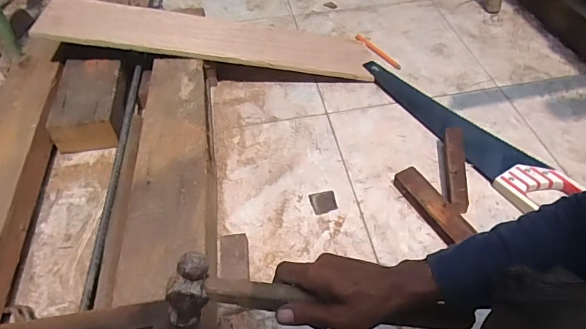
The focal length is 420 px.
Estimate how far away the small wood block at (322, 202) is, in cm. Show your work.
Edge pixels: (310, 204), (335, 197)
True span ≈ 4.5 cm
Span in the image = √((335 − 310)² + (204 − 197)²) = 26 px
Distance = focal length × true span ÷ span in the image = 420 × 4.5 ÷ 26 = 72.7 cm
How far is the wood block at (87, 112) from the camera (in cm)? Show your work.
Edge pixels: (86, 59), (86, 151)
True span ≈ 18.4 cm
Span in the image = 151 − 59 = 92 px
Distance = focal length × true span ÷ span in the image = 420 × 18.4 ÷ 92 = 84.0 cm
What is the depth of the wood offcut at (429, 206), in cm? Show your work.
Edge pixels: (400, 170), (464, 239)
True span ≈ 15.9 cm
Span in the image = √((464 − 400)² + (239 − 170)²) = 94 px
Distance = focal length × true span ÷ span in the image = 420 × 15.9 ÷ 94 = 71.0 cm
